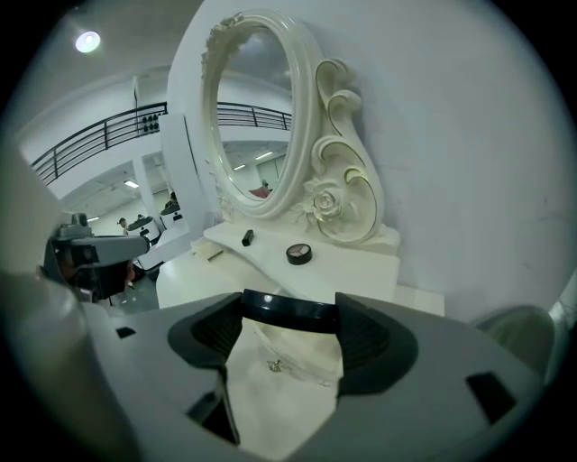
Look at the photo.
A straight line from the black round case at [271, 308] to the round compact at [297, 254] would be 173 mm long.
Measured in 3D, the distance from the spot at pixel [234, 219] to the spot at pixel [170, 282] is 370 mm.
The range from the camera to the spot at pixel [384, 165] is 187 mm.
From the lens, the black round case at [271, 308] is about 76 mm away.
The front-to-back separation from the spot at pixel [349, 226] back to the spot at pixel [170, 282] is 172 mm.
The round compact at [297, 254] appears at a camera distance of 246 mm.
